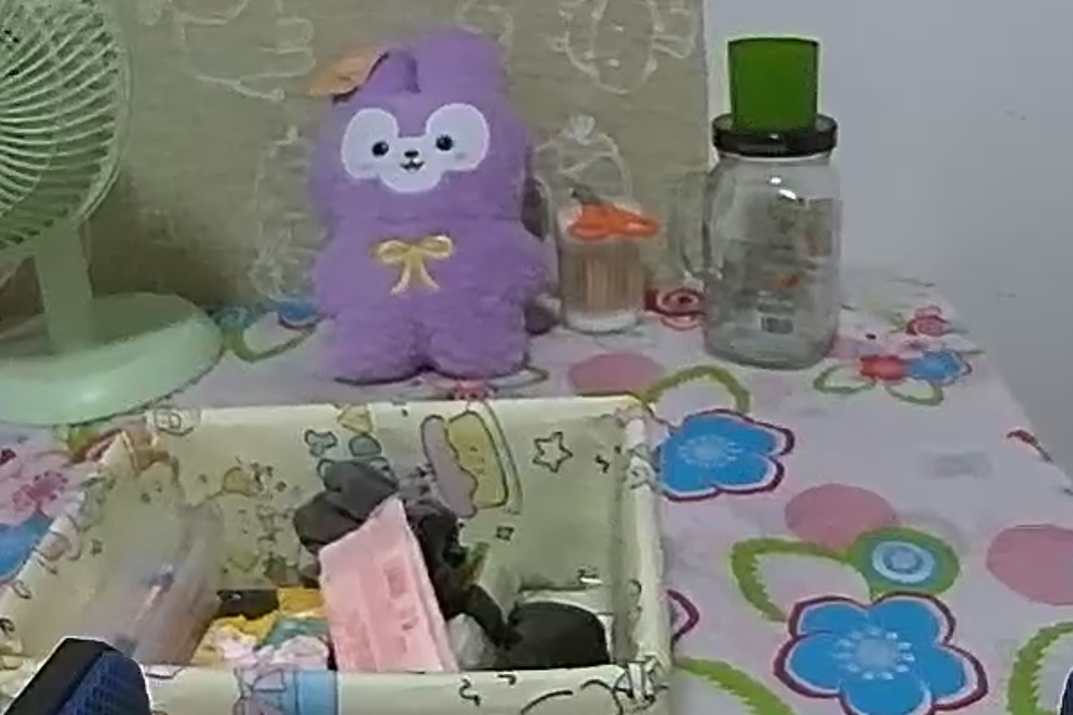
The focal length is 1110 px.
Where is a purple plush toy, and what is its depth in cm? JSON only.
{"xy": [427, 269], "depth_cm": 62.8}
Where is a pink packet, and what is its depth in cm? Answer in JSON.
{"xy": [377, 585], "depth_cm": 34.1}
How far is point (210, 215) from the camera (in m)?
0.755
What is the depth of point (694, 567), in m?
0.466
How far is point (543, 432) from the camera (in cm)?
39.7
